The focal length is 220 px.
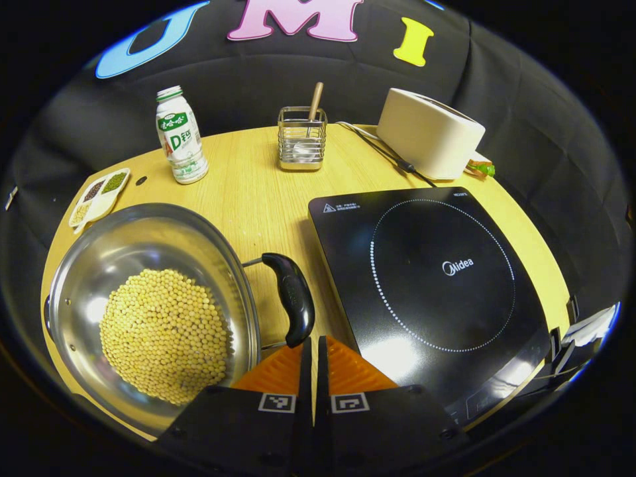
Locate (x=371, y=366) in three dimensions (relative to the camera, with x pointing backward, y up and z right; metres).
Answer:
(-0.091, -0.077, 0.029)

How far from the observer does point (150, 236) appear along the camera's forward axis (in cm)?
18.2

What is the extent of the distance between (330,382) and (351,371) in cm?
1.5

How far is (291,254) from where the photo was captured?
240mm

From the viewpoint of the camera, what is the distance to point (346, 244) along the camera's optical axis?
0.629 feet

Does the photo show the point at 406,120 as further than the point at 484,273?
Yes

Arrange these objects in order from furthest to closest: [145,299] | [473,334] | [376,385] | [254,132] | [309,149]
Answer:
[254,132]
[309,149]
[145,299]
[473,334]
[376,385]

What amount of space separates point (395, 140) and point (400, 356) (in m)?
0.434

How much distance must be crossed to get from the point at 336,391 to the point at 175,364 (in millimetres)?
177

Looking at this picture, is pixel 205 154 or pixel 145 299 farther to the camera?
pixel 205 154

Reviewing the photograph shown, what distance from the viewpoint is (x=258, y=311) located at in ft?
0.640

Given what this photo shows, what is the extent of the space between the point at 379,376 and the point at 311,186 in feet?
0.961

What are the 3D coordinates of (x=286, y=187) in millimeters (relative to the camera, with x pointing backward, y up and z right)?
(-312, 89, -48)

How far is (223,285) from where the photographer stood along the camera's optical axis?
0.184 meters

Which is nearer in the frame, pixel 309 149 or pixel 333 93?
pixel 309 149

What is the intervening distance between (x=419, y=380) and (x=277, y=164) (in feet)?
1.287

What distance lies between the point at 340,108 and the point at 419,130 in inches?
12.02

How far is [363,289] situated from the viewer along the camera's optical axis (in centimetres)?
16.6

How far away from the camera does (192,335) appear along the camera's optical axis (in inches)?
6.42

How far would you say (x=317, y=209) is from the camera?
0.216 m

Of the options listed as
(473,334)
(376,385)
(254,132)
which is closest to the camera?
(376,385)

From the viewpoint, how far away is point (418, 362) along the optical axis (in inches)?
5.04

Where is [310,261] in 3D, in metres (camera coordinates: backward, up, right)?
(-0.236, -0.029, -0.009)
